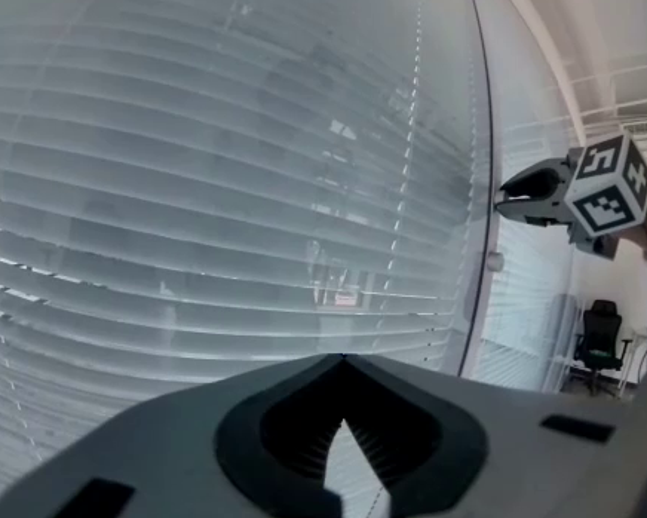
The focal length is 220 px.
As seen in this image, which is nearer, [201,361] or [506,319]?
[201,361]

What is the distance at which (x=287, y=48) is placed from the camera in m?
0.159

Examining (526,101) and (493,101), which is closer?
(493,101)

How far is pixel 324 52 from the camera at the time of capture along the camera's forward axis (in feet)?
0.574

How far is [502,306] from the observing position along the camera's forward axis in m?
0.379

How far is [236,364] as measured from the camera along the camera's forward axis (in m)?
0.180

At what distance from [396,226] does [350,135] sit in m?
0.110

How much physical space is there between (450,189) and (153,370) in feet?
1.270

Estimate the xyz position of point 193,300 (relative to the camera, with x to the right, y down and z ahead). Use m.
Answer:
(-0.100, 0.033, 0.161)

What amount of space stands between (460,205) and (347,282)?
0.217m

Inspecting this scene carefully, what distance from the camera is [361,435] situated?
0.093m

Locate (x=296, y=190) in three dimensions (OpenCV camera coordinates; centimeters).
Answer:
(-2.4, -5.8, 18.6)

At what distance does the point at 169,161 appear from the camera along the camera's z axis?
0.140 metres

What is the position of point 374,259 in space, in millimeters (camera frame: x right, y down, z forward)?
(54, 0, 231)

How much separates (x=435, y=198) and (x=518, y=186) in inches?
5.48

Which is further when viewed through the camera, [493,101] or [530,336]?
[530,336]

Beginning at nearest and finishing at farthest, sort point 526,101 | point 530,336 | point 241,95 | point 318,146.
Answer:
point 241,95
point 318,146
point 526,101
point 530,336

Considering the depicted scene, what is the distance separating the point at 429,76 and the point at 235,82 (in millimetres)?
270

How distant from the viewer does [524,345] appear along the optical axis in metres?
0.501

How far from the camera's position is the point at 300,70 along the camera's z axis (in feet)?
0.556

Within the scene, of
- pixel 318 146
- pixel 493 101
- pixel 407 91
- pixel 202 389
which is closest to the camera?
pixel 202 389

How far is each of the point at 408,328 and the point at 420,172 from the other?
0.197 m

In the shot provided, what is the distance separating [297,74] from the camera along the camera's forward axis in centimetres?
16.9
